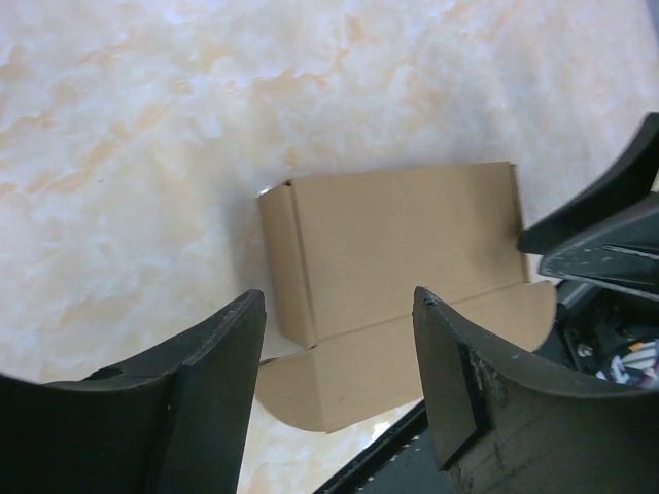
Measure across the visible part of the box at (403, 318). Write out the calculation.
Physical span ≈ 13.8 cm
Edges: (391, 171), (410, 400)
Apparent span = sqrt((410 - 391)^2 + (400 - 171)^2) = 230 px
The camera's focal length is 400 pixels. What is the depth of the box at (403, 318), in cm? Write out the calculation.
Distance = focal length * physical span / apparent span = 400 * 13.8 / 230 = 24.0 cm
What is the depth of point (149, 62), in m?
0.232
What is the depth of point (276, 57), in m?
0.267
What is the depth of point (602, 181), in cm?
26.4
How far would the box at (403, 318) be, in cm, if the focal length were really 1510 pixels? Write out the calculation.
Distance = focal length * physical span / apparent span = 1510 * 13.8 / 230 = 90.6 cm
